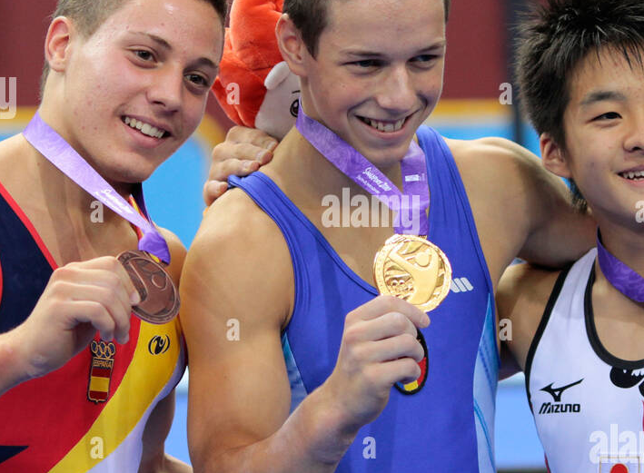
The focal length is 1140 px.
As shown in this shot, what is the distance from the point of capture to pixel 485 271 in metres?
2.14

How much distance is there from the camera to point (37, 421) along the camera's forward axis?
1.98 meters

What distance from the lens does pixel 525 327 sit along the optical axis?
7.30 ft

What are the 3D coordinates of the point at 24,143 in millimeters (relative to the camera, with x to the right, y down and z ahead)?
(-543, -169, 2114)

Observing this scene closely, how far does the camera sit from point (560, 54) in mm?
2180

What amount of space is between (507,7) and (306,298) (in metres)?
3.00

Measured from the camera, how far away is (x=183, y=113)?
2061mm

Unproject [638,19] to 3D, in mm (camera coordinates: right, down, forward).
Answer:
(593, -407, 2128)

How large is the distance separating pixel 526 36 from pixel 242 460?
1050 mm

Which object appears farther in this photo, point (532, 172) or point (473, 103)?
point (473, 103)

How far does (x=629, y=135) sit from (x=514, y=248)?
1.08 ft

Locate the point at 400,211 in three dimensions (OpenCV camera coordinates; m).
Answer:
(0.14, -0.05, 2.07)

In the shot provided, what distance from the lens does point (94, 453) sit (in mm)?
2027

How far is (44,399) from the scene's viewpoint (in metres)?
1.98

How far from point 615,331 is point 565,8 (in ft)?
2.11

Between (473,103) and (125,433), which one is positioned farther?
(473,103)

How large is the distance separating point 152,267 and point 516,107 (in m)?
2.85

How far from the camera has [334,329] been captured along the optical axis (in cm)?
202

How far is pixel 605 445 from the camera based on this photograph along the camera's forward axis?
6.84 feet

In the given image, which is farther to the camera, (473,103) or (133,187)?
(473,103)

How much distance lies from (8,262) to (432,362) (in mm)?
761
